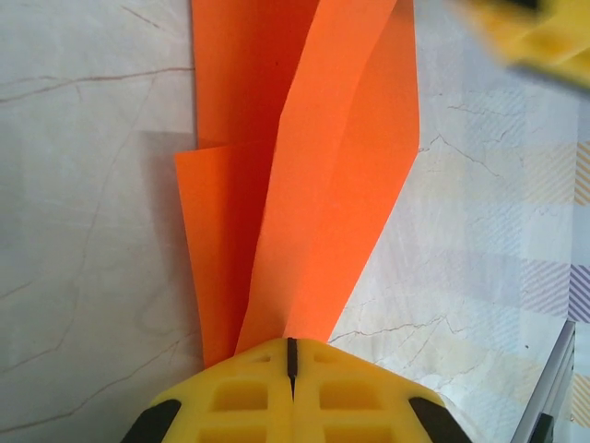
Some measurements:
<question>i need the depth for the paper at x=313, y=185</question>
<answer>From where the picture was taken, the paper at x=313, y=185 is about 0.094 metres away.</answer>
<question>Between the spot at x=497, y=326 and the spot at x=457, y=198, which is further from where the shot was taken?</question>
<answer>Between the spot at x=457, y=198 and the spot at x=497, y=326, the object deeper in the scene is the spot at x=497, y=326.</answer>
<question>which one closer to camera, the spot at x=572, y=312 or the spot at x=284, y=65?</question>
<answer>Comparing how far the spot at x=572, y=312 and the spot at x=284, y=65 are from the camera, the nearer is the spot at x=284, y=65.</answer>
